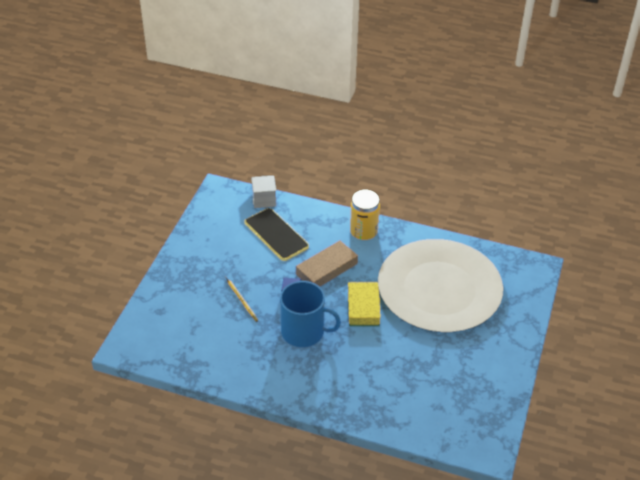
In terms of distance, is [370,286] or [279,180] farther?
[279,180]

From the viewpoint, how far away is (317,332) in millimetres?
2102

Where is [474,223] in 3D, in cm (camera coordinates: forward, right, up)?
(331.1, 49.2, 5.3)

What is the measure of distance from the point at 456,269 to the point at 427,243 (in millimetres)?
91

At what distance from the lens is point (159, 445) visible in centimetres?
271.5

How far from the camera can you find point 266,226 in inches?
92.56

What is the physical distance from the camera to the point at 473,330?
2154mm

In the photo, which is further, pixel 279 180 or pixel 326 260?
pixel 279 180

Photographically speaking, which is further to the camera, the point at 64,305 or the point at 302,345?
the point at 64,305

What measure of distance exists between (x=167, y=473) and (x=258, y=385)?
2.402 feet

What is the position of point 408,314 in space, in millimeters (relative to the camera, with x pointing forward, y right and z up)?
(2165, 184, -155)

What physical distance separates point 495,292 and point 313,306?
0.392 metres

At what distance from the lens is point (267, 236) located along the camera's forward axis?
91.68 inches

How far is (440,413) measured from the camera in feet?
6.586

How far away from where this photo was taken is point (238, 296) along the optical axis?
220.4 centimetres

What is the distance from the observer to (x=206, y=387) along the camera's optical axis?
2044 mm

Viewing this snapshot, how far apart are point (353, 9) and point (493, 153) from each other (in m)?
0.681
